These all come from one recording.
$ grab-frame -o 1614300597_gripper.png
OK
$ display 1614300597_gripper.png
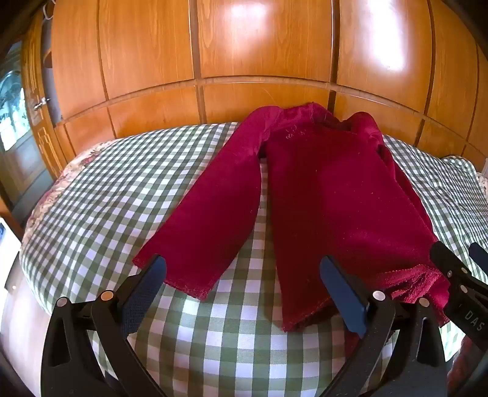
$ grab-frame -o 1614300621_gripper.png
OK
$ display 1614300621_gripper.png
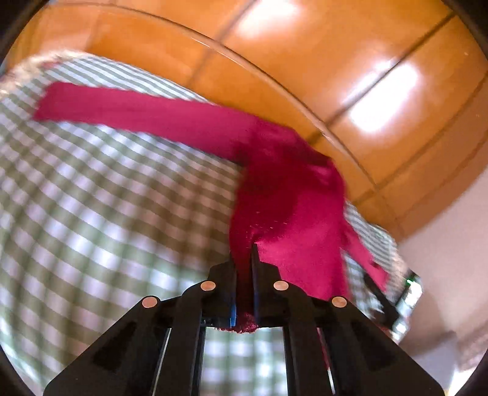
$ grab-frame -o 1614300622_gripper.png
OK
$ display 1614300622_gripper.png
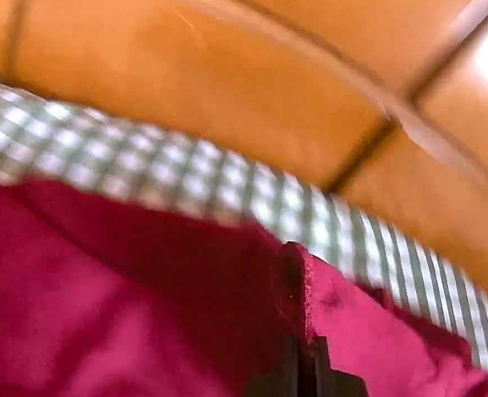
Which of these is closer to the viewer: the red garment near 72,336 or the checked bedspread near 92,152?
The red garment.
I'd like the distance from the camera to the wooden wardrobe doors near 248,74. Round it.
27 centimetres.
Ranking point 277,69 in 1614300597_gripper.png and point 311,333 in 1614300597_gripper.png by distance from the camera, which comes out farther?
Point 277,69 in 1614300597_gripper.png.
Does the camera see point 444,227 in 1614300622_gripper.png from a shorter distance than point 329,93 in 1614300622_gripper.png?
No.
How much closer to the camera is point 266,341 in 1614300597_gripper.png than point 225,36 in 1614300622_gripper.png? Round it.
12 centimetres.
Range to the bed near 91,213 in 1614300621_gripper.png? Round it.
14 centimetres.
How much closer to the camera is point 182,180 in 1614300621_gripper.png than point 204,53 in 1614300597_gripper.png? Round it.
16 centimetres.
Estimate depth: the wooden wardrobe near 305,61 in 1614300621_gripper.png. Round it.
36 centimetres.
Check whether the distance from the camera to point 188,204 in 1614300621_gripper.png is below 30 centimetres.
Yes.
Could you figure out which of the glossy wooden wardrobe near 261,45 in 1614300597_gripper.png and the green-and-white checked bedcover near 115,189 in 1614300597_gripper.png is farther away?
The glossy wooden wardrobe.
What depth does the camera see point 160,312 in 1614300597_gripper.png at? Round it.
16 centimetres.
